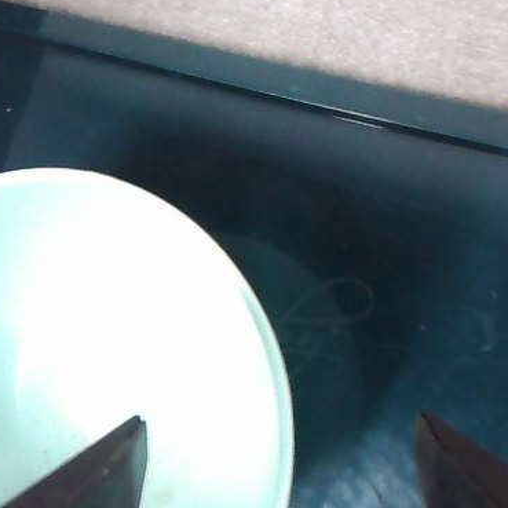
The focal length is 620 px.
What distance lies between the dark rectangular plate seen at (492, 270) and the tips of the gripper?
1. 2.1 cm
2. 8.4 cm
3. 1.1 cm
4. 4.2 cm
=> 2
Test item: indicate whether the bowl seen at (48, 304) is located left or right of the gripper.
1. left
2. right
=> 1
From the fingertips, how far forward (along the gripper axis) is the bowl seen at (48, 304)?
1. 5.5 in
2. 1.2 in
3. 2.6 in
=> 3
